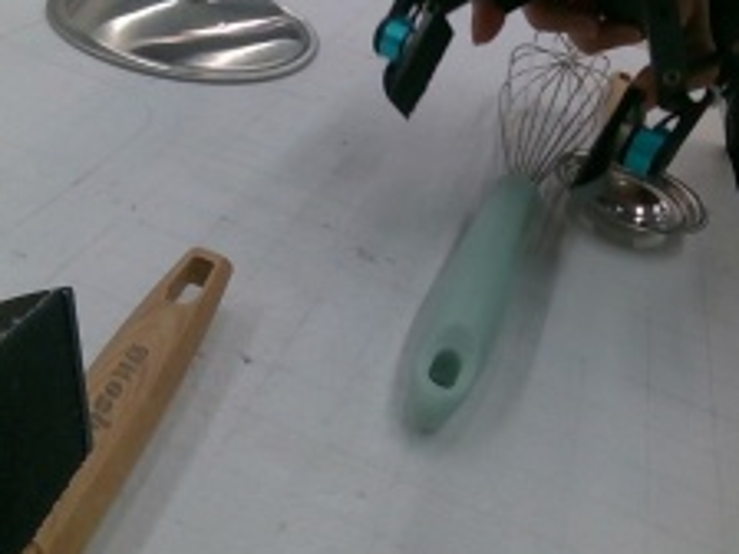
If I'm looking through this camera, how far away is pixel [150, 41] (inches)?

About 14.5 inches.

If I'm looking through this camera, how far away is pixel [219, 1] (inches)?

About 16.1 inches.

If I'm looking through this camera, how far away is pixel [341, 87] (inches)?

About 15.2 inches.

If I'm looking through this camera, how far away is pixel [130, 262] (inches)?

About 9.6 inches.

If I'm looking through this camera, how far away is pixel [179, 21] (inches)?

About 15.2 inches.

If I'm looking through this camera, how far away is pixel [315, 163] (inches)?

About 12.7 inches.

Let me know the depth of pixel [34, 278]. Use inches.

About 9.0 inches.

Not the pixel distance, the real one: how far is pixel [341, 87] from pixel [219, 1] (inches)?

About 3.6 inches.

